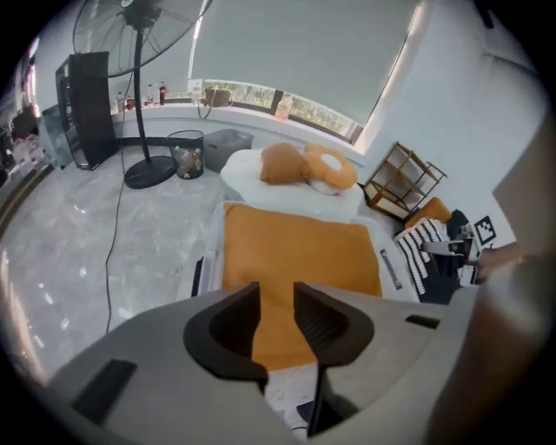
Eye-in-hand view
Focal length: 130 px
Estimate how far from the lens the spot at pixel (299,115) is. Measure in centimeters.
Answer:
108.1
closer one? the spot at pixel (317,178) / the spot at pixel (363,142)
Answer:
spot at pixel (317,178)
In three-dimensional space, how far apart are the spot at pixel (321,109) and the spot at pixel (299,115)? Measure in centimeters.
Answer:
22.5
